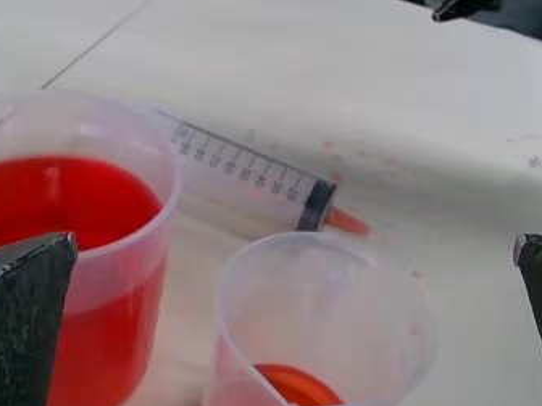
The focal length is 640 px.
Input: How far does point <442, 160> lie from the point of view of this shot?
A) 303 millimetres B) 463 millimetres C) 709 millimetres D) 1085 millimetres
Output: B
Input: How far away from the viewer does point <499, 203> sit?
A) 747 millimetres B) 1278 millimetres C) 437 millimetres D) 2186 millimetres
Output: C
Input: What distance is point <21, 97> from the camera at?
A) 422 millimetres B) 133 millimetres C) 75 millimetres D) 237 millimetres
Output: D
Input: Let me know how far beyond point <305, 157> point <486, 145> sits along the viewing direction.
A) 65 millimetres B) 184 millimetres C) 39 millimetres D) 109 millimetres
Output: A
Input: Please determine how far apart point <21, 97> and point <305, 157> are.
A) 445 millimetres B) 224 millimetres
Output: B
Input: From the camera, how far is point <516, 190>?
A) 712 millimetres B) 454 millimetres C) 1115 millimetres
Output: B
